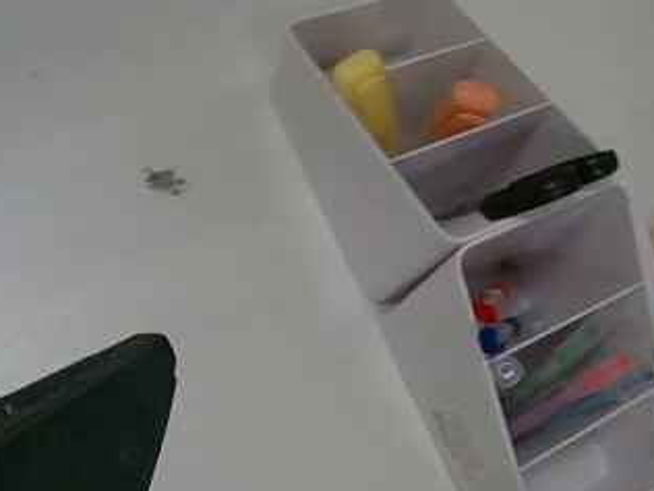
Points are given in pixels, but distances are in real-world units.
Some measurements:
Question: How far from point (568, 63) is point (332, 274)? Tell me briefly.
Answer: Approximately 22.4 centimeters.

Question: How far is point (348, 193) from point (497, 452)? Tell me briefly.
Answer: Straight line: 14.8 centimeters.

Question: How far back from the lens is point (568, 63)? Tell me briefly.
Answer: It's about 53.1 centimeters away.

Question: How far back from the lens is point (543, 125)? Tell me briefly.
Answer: That's 39.8 centimeters.

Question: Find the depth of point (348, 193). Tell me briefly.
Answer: Estimated at 41.5 centimeters.

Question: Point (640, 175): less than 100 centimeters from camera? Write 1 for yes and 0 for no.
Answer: 1

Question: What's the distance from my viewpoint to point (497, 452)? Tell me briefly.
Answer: Point (497, 452) sits about 35.9 centimeters away.

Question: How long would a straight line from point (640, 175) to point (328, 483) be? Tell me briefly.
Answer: Somewhere around 28.5 centimeters.

